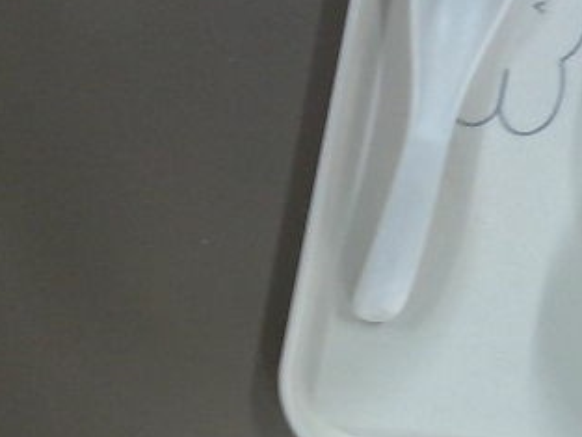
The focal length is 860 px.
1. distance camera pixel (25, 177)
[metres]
0.281 m
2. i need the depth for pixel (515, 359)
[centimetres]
30.3 cm
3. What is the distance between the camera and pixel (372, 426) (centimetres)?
29.8 cm
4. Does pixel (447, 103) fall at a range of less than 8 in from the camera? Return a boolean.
false
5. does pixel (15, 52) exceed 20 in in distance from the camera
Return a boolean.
false
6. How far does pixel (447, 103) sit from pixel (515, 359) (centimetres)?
9.6 cm
